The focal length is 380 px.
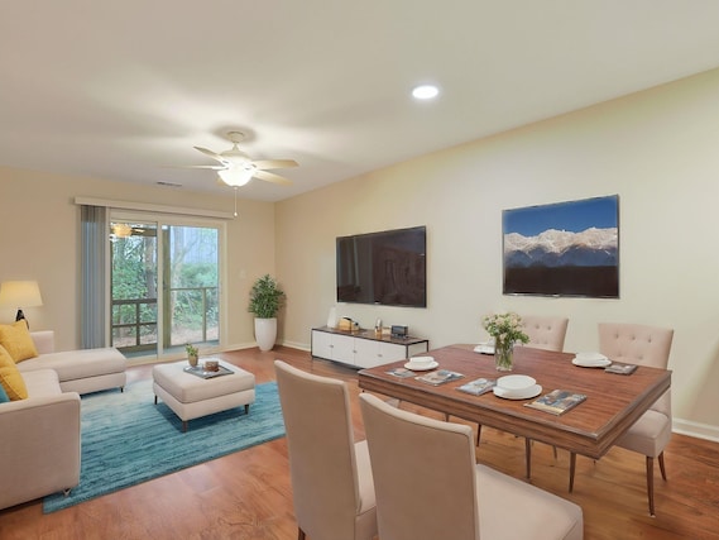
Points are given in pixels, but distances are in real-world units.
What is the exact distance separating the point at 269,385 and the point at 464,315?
237cm

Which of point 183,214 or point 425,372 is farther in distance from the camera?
point 183,214

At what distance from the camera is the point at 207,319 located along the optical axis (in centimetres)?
651

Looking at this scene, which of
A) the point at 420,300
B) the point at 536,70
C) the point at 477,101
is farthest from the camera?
the point at 420,300

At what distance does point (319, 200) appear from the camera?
616 centimetres

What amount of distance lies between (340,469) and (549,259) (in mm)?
2883

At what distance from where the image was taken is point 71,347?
531cm

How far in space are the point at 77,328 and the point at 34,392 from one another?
2.79 metres

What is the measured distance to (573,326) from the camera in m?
3.29

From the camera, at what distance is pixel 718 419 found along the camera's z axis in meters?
2.64

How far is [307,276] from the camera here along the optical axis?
6.44m

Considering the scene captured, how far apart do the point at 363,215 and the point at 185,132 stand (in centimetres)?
245

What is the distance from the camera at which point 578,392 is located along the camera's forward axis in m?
1.60

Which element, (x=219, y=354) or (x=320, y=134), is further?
(x=219, y=354)

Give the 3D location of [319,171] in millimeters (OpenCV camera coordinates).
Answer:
(-538, -1328, 5162)

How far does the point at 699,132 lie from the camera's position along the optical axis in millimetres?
2691

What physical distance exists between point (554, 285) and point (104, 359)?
4651 millimetres

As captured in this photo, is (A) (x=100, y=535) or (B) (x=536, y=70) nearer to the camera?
(A) (x=100, y=535)

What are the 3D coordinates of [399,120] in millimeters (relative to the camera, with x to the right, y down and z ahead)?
(375, -1366, 3482)

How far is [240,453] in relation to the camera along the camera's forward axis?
2.82 m

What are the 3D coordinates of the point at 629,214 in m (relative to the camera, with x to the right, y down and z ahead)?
(2.19, -0.45, 2.99)

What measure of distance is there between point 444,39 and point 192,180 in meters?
4.35

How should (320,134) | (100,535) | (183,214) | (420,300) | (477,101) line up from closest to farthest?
(100,535)
(477,101)
(320,134)
(420,300)
(183,214)
